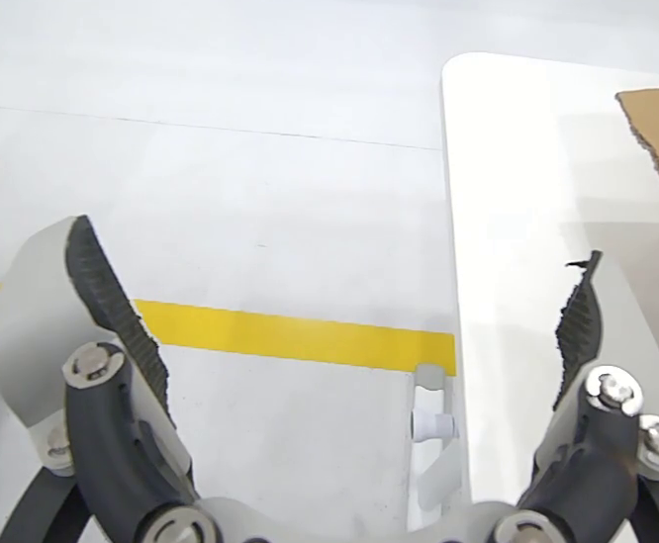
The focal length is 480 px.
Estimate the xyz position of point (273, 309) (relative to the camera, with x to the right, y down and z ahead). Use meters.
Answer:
(-0.123, 0.082, 1.070)

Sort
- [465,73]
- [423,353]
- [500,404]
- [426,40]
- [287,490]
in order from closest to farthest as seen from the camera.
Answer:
[500,404], [465,73], [287,490], [423,353], [426,40]

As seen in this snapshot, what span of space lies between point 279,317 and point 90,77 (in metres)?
1.055

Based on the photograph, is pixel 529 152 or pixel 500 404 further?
pixel 529 152

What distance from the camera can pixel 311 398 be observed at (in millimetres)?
970

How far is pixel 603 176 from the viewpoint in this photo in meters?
0.369

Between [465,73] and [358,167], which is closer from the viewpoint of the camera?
[465,73]

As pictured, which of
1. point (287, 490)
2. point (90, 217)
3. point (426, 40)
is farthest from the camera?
point (426, 40)

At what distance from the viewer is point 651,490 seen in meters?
0.081

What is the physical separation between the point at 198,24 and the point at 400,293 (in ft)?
4.152

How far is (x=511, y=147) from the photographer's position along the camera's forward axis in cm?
38.4

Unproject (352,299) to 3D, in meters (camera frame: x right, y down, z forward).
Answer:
(0.054, 0.062, 1.087)

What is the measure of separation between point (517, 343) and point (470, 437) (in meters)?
0.067

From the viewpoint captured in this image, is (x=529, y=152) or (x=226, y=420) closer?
(x=529, y=152)

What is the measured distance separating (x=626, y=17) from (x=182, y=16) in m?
1.794

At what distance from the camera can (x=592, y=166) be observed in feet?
1.231

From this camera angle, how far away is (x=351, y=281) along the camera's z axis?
1112 millimetres

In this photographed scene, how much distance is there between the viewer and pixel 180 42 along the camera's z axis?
5.235ft

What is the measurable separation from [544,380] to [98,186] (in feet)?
4.090

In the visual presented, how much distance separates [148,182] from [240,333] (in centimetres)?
51.5

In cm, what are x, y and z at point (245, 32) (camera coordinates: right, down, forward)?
(-30.1, -85.5, 163.7)

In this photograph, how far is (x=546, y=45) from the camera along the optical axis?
1663mm

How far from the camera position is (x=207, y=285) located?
1.099 metres
